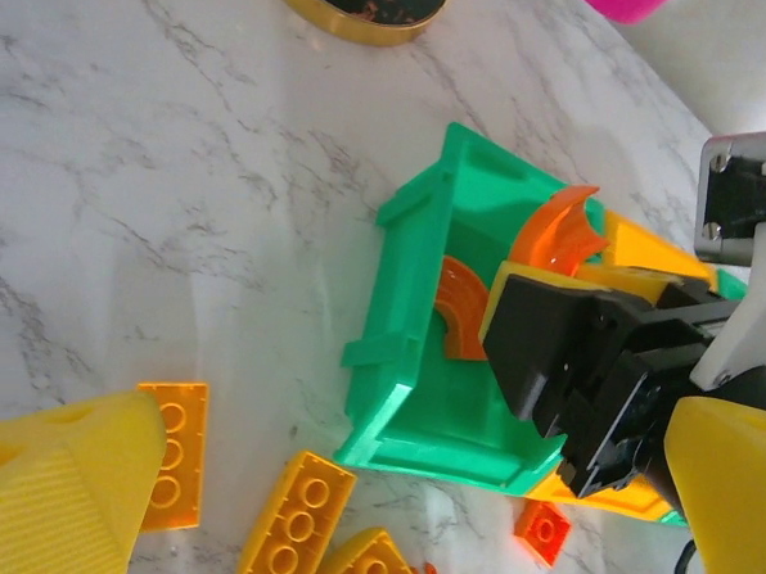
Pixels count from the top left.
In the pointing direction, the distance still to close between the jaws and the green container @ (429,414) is 16 cm.
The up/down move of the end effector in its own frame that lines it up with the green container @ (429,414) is 16 cm down.
